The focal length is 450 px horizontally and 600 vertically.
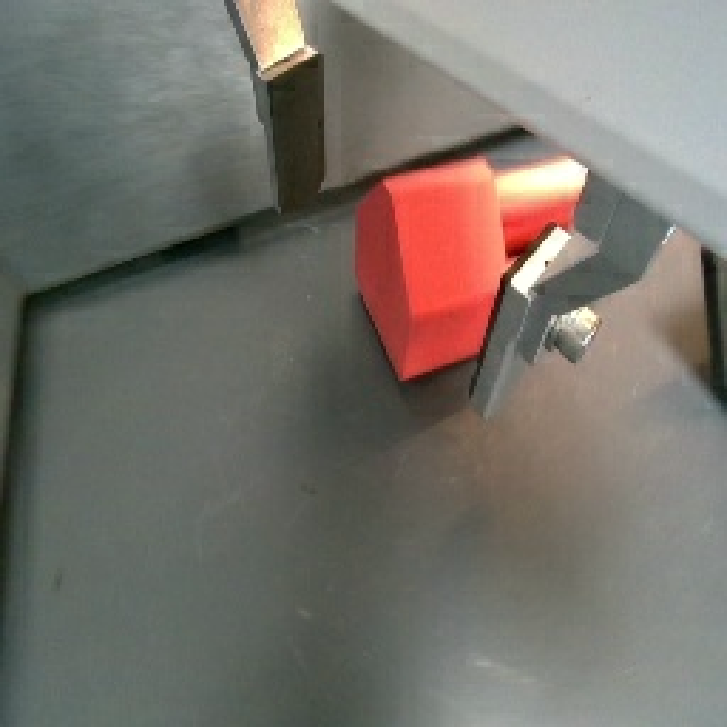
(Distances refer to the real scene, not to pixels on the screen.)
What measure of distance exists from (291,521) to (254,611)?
2.4cm

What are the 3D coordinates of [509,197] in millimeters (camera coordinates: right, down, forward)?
(58, -48, 167)

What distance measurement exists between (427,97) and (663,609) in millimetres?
202

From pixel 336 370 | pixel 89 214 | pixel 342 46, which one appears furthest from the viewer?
pixel 342 46

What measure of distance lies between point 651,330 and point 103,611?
21.8 centimetres

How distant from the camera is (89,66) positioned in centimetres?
20.0

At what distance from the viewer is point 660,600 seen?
131 millimetres

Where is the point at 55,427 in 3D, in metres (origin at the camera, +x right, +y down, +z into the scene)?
(-0.115, 0.018, 0.169)

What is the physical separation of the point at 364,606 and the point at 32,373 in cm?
15.5

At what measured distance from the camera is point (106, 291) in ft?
0.680

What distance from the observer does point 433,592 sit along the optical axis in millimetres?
135

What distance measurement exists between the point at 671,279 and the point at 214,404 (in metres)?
0.204

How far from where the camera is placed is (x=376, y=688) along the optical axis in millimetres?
122

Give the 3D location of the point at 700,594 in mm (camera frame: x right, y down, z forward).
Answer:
(103, 51, 132)

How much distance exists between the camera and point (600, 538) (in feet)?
0.464

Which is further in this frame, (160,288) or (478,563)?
(160,288)

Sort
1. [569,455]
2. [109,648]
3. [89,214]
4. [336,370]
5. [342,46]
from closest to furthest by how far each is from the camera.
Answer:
1. [109,648]
2. [569,455]
3. [336,370]
4. [89,214]
5. [342,46]

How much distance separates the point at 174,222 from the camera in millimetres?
210

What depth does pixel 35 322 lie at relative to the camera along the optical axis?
198 millimetres

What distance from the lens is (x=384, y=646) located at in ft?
0.419

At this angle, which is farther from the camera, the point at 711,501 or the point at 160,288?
the point at 160,288

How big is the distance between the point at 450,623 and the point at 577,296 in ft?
0.258

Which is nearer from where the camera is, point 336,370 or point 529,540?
point 529,540
